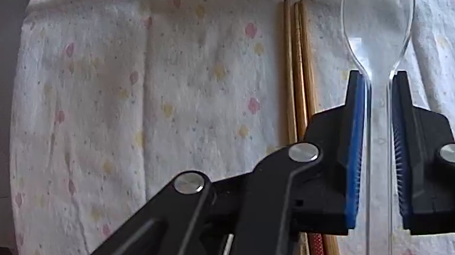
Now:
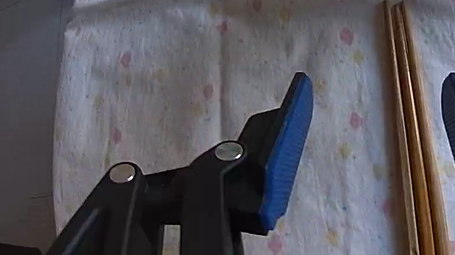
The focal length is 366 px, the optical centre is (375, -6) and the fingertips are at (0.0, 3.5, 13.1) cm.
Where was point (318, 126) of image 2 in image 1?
[221, 110]
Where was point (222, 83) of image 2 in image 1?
[146, 71]
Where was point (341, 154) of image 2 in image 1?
[240, 134]
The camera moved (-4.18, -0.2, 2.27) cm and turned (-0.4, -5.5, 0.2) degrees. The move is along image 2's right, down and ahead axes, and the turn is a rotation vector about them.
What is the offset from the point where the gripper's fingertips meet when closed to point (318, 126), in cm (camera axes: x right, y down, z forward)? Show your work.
Same point in image 1: (221, 110)
Lens distortion: too large to triangulate
Depth by eye ≈ 18.2 cm
Right of the camera ≈ -3.0 cm
Down from the camera ≈ 7.0 cm
From the fingertips = (right, down, depth) - fingertips = (-3.0, 7.0, 18.2) - (0.0, 3.5, 13.1) = (-3.0, 3.5, 5.1) cm
If I closed now, would that point be between the fingertips? no
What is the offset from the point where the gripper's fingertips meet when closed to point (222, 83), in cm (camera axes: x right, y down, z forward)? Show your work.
Same point in image 1: (146, 71)
Lens distortion: too large to triangulate
Depth by eye ≈ 19.0 cm
Right of the camera ≈ -8.7 cm
Down from the camera ≈ 5.1 cm
From the fingertips = (right, down, depth) - fingertips = (-8.7, 5.1, 19.0) - (0.0, 3.5, 13.1) = (-8.7, 1.6, 5.9) cm
If I closed now, would that point be between the fingertips? no
